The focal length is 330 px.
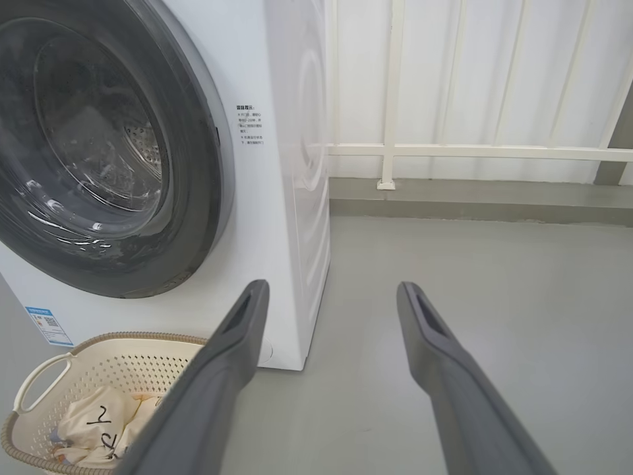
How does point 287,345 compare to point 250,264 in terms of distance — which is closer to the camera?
point 250,264

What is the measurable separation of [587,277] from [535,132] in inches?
20.29

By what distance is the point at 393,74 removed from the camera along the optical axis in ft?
3.362

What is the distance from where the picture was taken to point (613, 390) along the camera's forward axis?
53.7 cm

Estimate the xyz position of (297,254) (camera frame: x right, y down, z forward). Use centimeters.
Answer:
(-3.1, 2.8, 51.5)

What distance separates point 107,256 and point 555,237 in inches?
46.00

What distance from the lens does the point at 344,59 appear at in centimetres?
105.4

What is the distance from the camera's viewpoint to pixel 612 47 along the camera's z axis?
900mm

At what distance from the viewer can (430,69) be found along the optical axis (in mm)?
1040

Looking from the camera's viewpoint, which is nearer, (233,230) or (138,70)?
(138,70)

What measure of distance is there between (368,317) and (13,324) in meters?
0.865

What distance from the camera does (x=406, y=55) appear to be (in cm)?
103.3

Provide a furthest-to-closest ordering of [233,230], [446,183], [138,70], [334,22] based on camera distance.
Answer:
[446,183]
[334,22]
[233,230]
[138,70]

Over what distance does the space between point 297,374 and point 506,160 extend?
3.610 feet

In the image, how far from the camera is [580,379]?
561 millimetres

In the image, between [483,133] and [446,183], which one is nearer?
[483,133]

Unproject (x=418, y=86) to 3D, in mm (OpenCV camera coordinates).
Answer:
(337, -501, 1070)

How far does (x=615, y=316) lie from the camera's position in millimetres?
682

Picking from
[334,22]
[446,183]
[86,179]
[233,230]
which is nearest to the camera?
[233,230]

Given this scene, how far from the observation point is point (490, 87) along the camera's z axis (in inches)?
40.47

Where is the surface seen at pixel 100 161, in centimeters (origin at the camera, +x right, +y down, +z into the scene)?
(-34.8, -12.1, 52.3)

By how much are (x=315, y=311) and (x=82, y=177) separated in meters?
0.497

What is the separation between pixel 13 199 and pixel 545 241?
4.136ft
